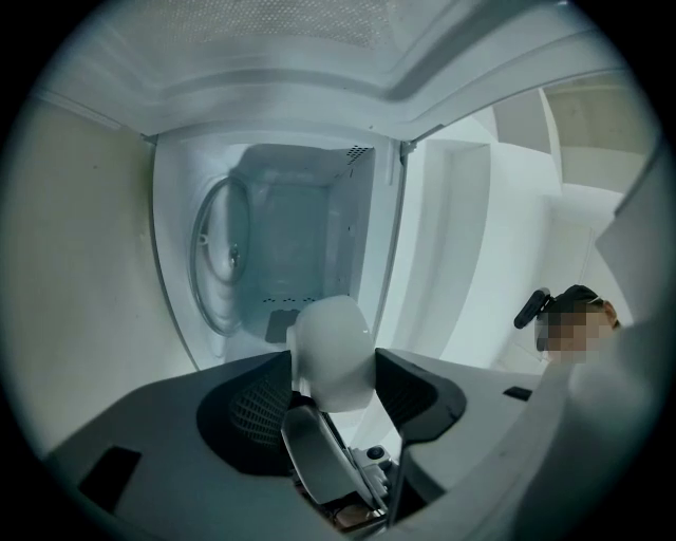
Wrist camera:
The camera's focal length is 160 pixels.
Range to the point at (x=306, y=234)? The point at (x=306, y=234) sits about 37.5 centimeters away.
distance from camera to the point at (x=461, y=319)? That's 48.9 centimeters.
Which is the far one, the point at (x=438, y=342) or the point at (x=389, y=284)? That would be the point at (x=438, y=342).
The point at (x=250, y=269) is how far from the point at (x=389, y=284)? Looks like 30.1 centimeters.
For this image, determine the depth of the point at (x=250, y=269). Close to 33.1 centimeters.
Is the point at (x=331, y=258) located more distant from the camera compared to the point at (x=419, y=257)? Reply YES or NO. NO
